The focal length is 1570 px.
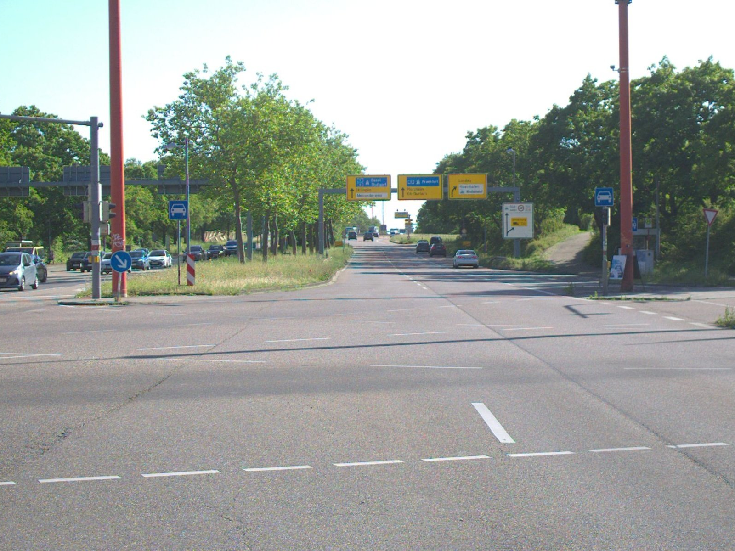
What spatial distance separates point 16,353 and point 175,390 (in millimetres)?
6305

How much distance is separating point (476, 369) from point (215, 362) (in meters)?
3.52

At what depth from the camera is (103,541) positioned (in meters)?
8.45

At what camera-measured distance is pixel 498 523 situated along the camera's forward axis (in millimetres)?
9043

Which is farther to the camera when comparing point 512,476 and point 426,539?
point 512,476

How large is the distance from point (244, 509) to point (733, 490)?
10.8 ft

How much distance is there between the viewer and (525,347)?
24.3 m

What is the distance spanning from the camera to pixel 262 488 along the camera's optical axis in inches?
411

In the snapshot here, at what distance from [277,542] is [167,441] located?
14.1 feet

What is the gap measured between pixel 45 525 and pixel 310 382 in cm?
916

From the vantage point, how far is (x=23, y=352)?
22736 millimetres

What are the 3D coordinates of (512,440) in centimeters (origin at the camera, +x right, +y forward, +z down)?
(119, 1298, 135)

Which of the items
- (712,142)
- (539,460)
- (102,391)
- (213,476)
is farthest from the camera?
(712,142)

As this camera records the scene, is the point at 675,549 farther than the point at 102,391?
No

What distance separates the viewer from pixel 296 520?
922cm

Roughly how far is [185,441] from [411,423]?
2315mm

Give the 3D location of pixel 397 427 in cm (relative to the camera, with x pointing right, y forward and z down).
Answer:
(26, 1366, 131)

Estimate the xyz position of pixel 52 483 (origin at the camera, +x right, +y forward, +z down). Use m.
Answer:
(-2.11, 10.52, 1.38)

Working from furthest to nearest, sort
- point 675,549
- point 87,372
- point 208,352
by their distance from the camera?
point 208,352
point 87,372
point 675,549

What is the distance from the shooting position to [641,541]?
8.56m

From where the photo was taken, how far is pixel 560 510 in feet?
30.8

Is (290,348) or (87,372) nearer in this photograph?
(87,372)

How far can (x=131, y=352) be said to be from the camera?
74.6 ft
